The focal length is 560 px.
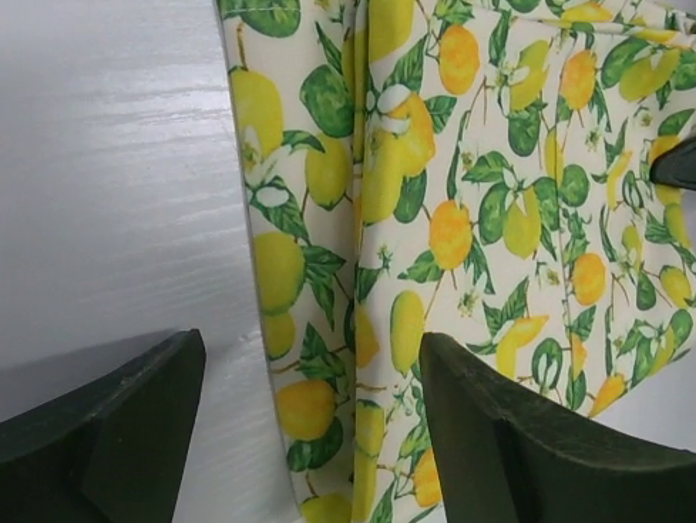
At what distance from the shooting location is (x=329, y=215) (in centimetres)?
16.7

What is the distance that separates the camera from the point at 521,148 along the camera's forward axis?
20.4cm

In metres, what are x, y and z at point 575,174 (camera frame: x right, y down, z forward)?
(0.092, -0.035, 0.229)

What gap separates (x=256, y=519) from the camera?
16.6 cm

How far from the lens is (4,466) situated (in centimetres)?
6.2

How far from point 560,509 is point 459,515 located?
5.2 centimetres

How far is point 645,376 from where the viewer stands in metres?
0.260

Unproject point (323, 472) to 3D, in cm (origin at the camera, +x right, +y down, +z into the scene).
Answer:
(-0.8, 6.8, 17.6)

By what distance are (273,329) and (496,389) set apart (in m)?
0.077

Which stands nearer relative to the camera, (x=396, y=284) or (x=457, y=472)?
(x=457, y=472)

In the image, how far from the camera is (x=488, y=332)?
0.197 m

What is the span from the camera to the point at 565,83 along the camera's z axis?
0.215m

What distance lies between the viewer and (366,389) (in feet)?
0.533

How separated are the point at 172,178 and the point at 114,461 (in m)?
0.071

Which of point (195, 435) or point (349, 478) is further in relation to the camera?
point (349, 478)

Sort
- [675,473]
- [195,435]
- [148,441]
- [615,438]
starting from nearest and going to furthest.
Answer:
[675,473]
[615,438]
[148,441]
[195,435]

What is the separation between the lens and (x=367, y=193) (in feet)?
0.523

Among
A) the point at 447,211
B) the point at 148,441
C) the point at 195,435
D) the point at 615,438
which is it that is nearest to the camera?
the point at 615,438

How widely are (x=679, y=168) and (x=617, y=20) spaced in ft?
0.294

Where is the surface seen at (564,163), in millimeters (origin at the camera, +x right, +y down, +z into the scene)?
(85, -39, 223)

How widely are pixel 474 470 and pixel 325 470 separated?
0.089m

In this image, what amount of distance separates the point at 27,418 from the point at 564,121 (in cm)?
20.6

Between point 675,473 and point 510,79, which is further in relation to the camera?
point 510,79
